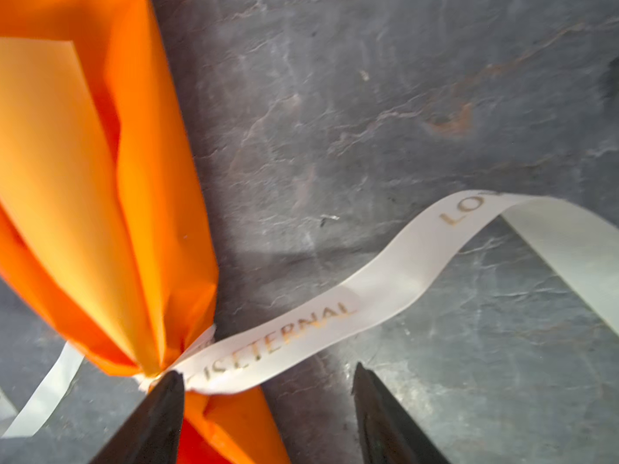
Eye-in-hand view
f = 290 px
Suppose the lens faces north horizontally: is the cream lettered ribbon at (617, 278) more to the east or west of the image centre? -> east
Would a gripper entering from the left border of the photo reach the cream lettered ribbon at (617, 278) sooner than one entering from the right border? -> no
